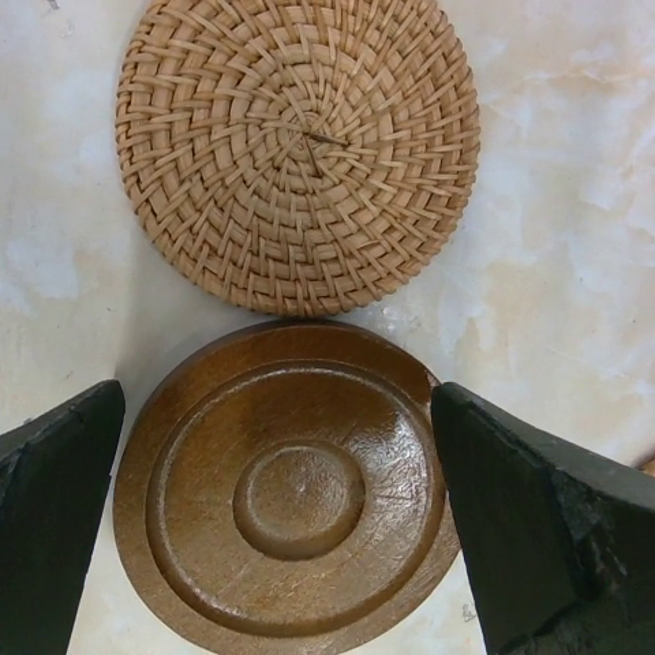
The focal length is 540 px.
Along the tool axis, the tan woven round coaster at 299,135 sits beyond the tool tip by 0.050 m.
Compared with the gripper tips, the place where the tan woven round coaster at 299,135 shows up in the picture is higher.
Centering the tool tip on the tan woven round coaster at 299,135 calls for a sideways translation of 0.005 m to the right.
